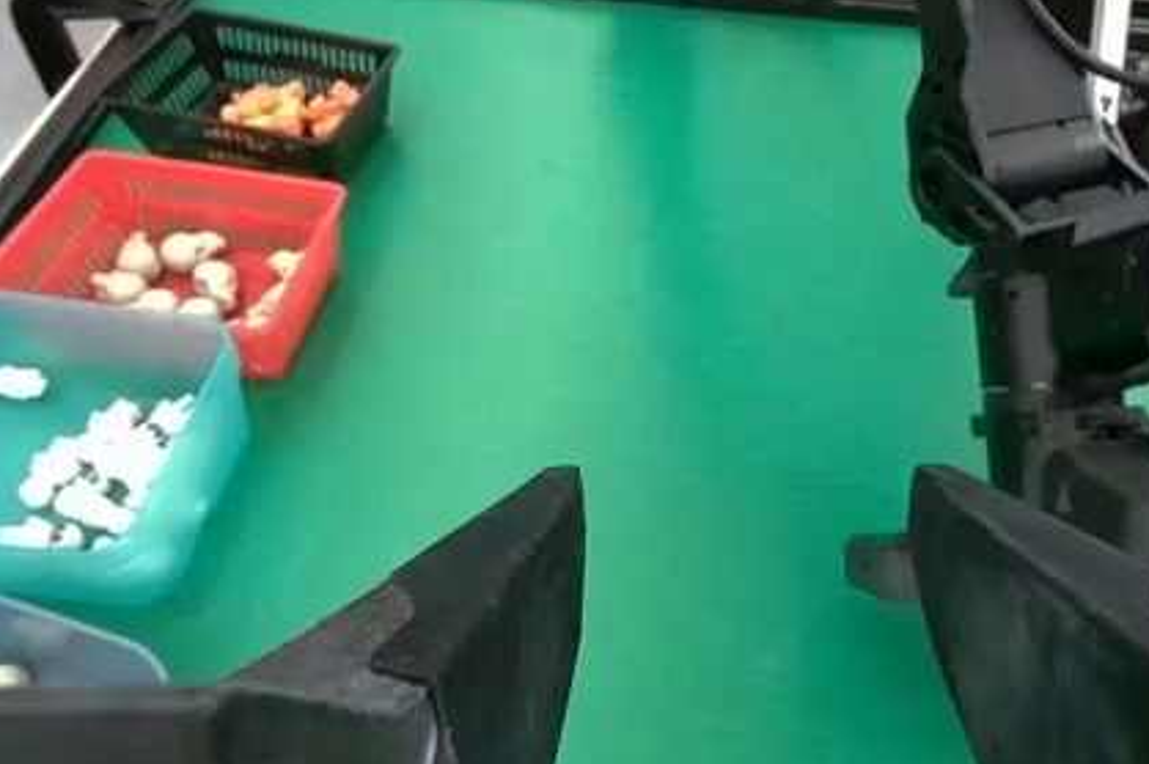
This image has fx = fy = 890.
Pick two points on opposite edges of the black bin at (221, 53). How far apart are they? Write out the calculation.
Real span ≈ 16.1 cm
Edges: (122, 74), (386, 113)
Apparent span = √((386 − 122)² + (113 − 74)²) = 267 px
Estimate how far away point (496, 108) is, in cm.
65.1
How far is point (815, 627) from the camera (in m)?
0.421
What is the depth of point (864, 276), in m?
0.578
